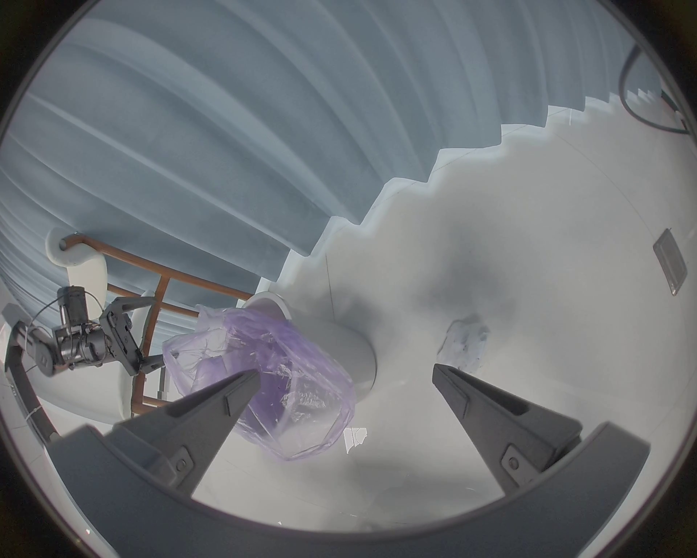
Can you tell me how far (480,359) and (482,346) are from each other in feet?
0.07

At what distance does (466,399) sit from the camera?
6.2 cm

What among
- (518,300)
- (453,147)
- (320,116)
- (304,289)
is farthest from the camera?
(304,289)

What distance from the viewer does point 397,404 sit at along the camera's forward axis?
0.31 meters

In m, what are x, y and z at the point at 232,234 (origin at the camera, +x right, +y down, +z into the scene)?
(-0.348, -0.136, 0.505)

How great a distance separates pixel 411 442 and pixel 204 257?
0.78 m

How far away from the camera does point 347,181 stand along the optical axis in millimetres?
410

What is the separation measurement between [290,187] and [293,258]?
0.28 metres

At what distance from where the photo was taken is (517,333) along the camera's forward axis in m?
0.23

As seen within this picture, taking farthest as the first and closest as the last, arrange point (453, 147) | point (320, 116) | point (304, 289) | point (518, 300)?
point (304, 289), point (453, 147), point (320, 116), point (518, 300)

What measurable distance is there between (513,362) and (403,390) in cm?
20.1

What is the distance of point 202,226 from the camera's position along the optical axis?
17.18 inches

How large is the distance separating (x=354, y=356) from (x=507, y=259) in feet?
1.08

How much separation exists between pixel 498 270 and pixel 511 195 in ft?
0.57

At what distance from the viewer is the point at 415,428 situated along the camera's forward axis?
275 mm

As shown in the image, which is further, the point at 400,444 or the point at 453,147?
the point at 453,147

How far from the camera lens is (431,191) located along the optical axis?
41.7 cm

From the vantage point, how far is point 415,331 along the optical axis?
1.136ft

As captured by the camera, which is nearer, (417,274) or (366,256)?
(417,274)

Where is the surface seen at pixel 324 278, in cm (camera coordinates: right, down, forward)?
(-6.9, -0.5, 55.1)

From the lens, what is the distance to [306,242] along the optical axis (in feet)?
1.80

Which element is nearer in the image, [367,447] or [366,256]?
[367,447]

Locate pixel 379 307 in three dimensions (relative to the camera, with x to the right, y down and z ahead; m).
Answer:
(0.071, 0.062, 0.414)
